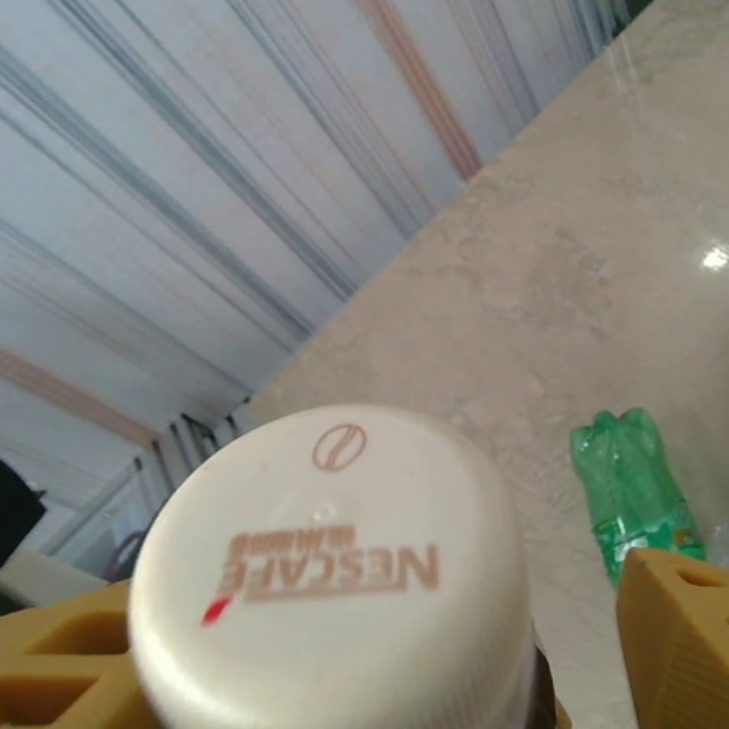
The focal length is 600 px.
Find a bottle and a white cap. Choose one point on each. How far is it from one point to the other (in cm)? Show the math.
Bottle: at (637, 508), depth: about 37.0 cm
White cap: at (371, 608), depth: about 5.2 cm
Offset in the image plane: about 14.6 cm
Depth offset = 37.0 - 5.2 = 31.8 cm
Distance = sqrt(offset in the image plane^2 + depth offset^2) = sqrt(14.6^2 + 31.8^2) = 35.0 cm
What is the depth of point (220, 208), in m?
0.626
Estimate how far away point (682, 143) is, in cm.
57.7
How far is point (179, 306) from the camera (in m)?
0.656
